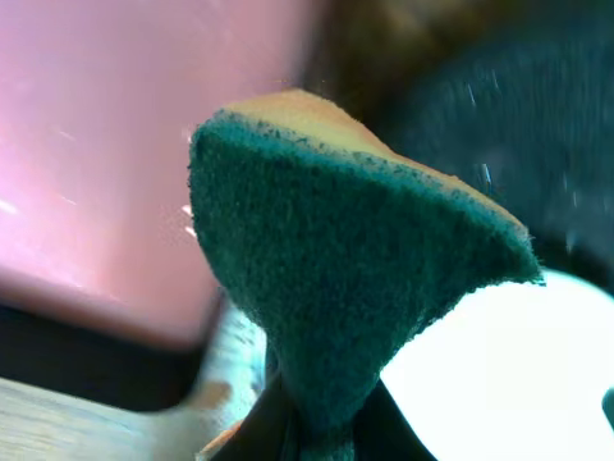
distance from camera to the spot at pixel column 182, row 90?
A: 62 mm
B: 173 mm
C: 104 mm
B
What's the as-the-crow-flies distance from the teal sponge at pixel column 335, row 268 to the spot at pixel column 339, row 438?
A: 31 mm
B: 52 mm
A
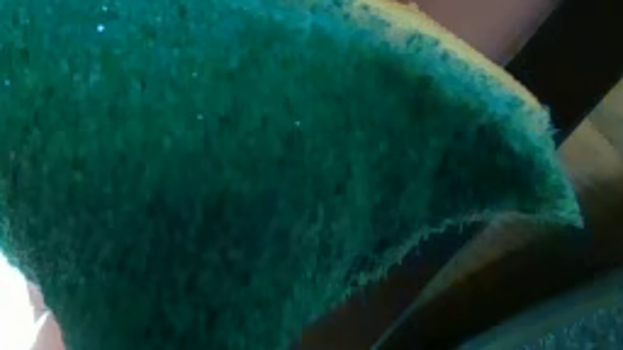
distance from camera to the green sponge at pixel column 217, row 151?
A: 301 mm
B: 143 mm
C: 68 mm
C
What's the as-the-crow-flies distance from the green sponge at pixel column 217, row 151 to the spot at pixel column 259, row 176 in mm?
4 mm
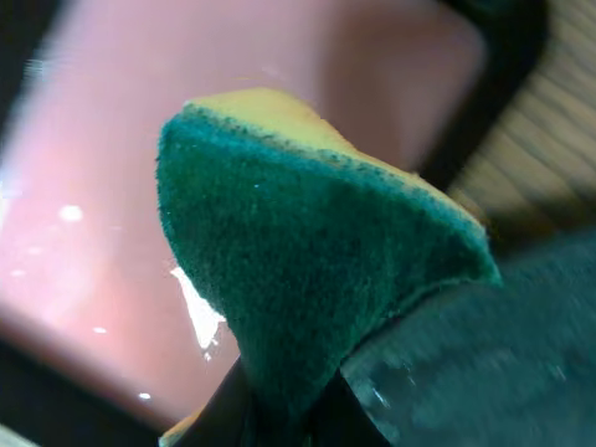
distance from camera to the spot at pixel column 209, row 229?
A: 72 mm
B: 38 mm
A
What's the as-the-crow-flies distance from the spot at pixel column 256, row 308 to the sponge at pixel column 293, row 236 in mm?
15 mm
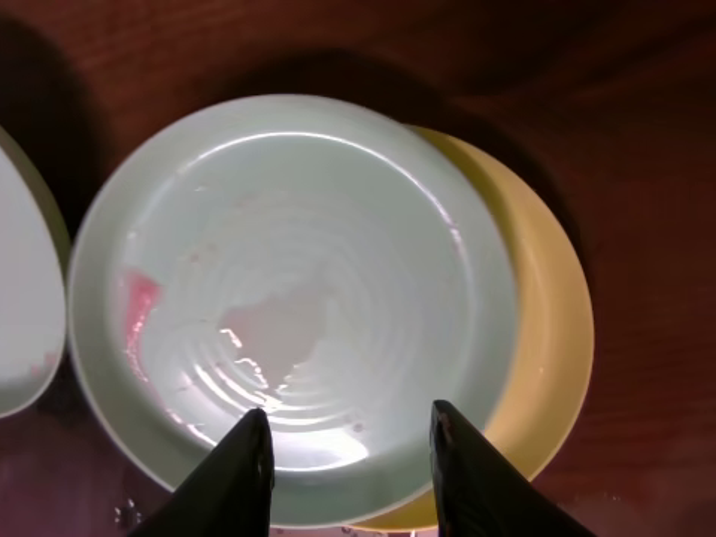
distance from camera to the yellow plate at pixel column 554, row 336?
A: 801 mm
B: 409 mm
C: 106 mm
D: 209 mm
D
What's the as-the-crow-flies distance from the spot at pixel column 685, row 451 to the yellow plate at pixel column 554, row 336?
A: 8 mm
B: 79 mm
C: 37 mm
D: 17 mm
B
